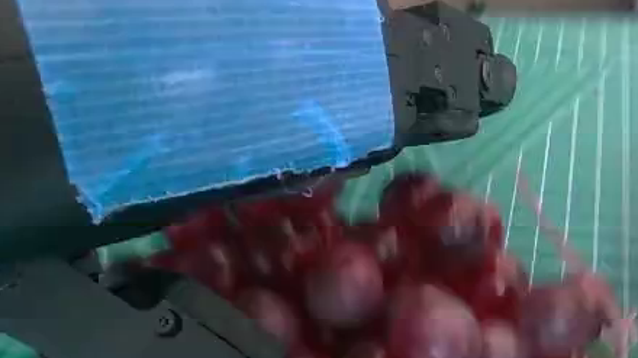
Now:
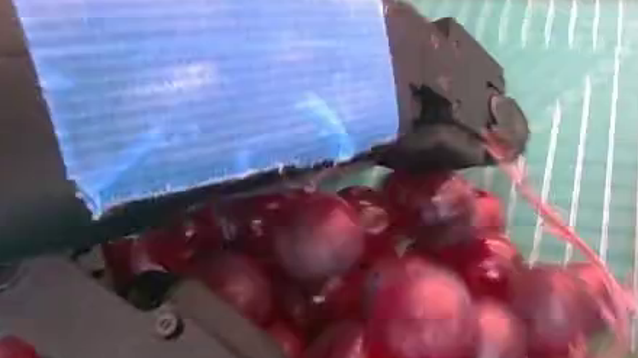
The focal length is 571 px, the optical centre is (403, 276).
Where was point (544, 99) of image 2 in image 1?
[536, 121]
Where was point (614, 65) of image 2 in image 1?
[598, 86]
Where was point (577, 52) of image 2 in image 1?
[564, 76]
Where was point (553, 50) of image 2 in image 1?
[541, 74]
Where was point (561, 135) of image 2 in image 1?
[553, 152]
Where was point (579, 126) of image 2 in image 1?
[568, 143]
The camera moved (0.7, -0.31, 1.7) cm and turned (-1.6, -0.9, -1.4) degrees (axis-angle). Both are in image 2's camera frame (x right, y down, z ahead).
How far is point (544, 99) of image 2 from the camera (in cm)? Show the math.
Match in image 1: (536, 121)
Lens distortion: small
Corrected for the turn = (536, 121) rotated by (1.6, 0.9, 1.4) degrees = (551, 107)
Shift in y = 107 - 99 = 8 px, too small to triangulate
Depth ≈ 22.3 cm
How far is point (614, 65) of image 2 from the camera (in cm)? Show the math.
Match in image 1: (598, 86)
Lens distortion: small
Corrected for the turn = (598, 86) rotated by (1.6, 0.9, 1.4) degrees = (615, 72)
Shift in y = 72 - 65 = 7 px, too small to triangulate
Depth ≈ 23.3 cm
